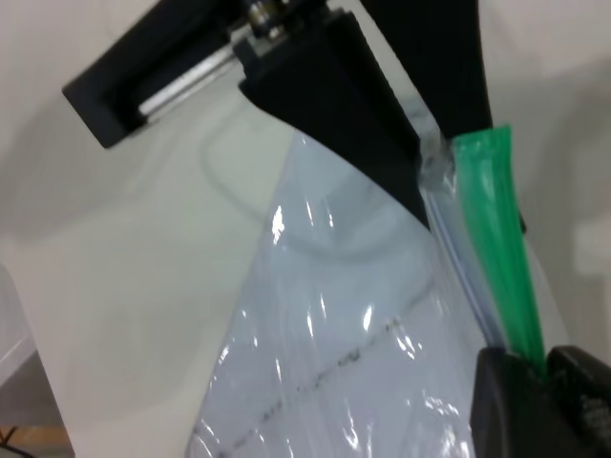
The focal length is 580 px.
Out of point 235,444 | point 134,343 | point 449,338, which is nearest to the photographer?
point 449,338

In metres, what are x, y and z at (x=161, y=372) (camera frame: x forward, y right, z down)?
(0.312, -0.074, 0.074)

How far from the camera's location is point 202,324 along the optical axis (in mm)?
306

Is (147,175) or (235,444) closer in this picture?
(235,444)

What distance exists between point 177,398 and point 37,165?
0.212m

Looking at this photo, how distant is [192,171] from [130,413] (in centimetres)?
13.9

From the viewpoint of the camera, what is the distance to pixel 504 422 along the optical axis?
9.5cm

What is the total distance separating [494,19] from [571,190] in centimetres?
8.9

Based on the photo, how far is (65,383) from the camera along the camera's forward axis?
13.67 inches

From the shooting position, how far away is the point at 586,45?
9.53 inches

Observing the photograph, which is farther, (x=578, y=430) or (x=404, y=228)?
(x=404, y=228)

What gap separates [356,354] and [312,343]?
0.023 meters

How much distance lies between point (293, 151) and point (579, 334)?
15.9cm

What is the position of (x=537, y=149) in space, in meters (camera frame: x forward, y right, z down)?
(0.241, 0.098, -0.035)

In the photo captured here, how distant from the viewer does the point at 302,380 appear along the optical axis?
0.893 ft

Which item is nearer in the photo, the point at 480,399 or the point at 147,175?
the point at 480,399

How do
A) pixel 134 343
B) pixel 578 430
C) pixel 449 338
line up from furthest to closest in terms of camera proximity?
pixel 134 343, pixel 449 338, pixel 578 430

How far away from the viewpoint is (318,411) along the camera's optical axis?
264 millimetres

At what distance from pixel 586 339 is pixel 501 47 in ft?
0.429

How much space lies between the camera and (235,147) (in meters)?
0.325

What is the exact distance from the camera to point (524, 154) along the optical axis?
244mm

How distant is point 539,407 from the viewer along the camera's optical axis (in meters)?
0.100

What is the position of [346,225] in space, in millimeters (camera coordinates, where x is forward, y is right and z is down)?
(278, 22, -4)
